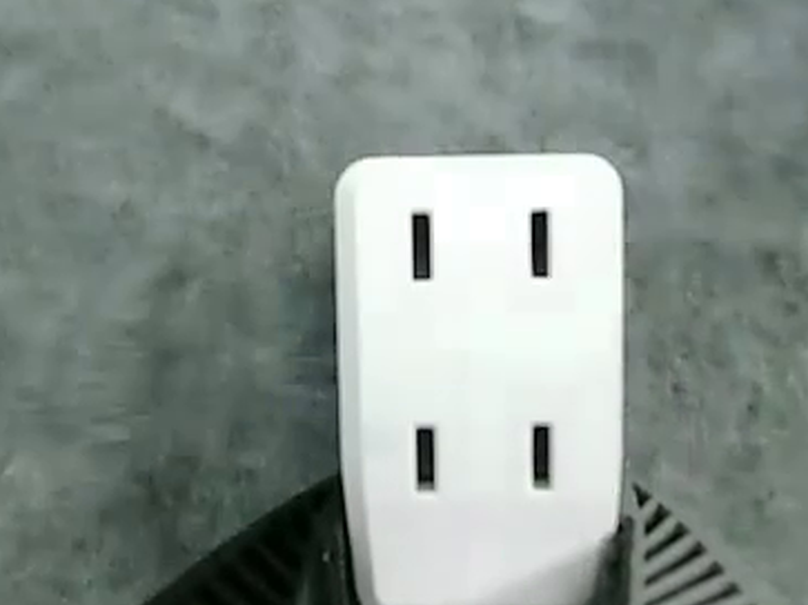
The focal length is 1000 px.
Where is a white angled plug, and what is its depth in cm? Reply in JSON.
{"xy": [475, 261], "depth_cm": 10.8}
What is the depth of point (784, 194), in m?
0.121
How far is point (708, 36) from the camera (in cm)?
11.6
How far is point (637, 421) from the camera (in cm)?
13.3
